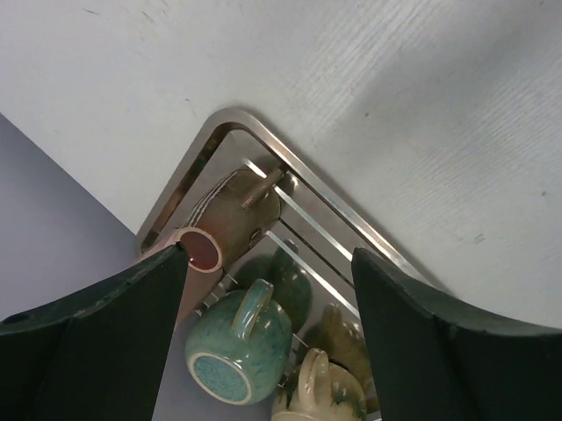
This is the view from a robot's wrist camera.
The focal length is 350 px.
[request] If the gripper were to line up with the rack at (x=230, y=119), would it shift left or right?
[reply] left
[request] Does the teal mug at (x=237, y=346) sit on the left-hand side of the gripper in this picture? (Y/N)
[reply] Y
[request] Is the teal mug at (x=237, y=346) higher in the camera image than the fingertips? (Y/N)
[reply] N
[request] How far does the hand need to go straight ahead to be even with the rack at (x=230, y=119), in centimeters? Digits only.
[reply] 16.1
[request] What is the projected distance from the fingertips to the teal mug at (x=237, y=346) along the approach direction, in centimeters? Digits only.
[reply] 2.4
